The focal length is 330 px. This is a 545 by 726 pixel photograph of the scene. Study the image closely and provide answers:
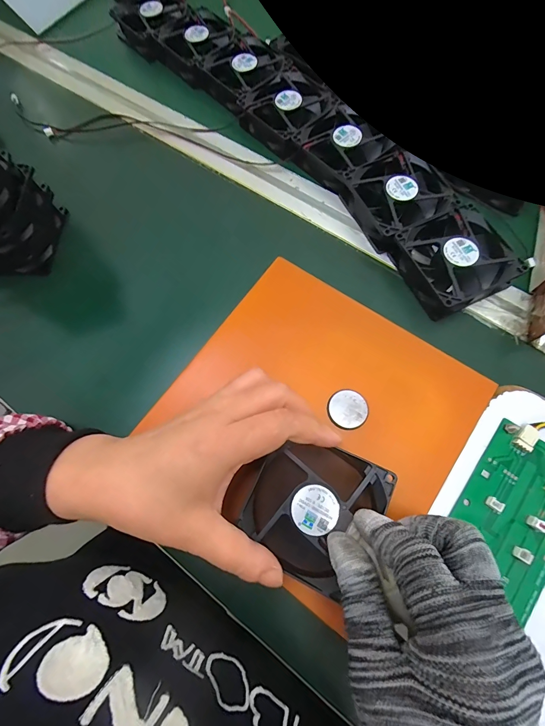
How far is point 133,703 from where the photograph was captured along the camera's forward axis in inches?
5.43

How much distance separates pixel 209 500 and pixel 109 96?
0.564 m

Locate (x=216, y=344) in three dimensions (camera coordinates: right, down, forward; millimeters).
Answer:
(-45, -15, 266)

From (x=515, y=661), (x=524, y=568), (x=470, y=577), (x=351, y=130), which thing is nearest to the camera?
(x=515, y=661)

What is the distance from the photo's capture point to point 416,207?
303 mm

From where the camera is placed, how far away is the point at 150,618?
0.172m

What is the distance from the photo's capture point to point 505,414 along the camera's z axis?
0.792ft

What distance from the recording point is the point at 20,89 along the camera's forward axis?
0.401 metres

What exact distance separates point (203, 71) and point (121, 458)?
16.73 inches

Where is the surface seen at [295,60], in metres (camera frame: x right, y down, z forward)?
(0.025, -0.334, 0.363)

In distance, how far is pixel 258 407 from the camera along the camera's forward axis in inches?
7.75

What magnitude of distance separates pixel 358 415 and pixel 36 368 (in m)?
0.382

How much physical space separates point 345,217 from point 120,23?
393 mm

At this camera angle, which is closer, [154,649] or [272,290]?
[154,649]

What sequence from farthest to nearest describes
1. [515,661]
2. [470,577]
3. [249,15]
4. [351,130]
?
[249,15]
[351,130]
[470,577]
[515,661]

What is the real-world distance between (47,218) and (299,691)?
1.371 feet

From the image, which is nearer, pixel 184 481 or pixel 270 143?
pixel 184 481

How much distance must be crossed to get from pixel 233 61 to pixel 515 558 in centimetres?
52.3

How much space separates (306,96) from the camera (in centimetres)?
34.8

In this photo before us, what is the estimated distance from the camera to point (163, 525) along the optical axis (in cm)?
17.8

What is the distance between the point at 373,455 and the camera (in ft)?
0.786

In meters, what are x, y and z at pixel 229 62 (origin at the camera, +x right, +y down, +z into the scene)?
(-0.048, -0.334, 0.367)

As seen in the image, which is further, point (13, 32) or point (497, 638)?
point (13, 32)
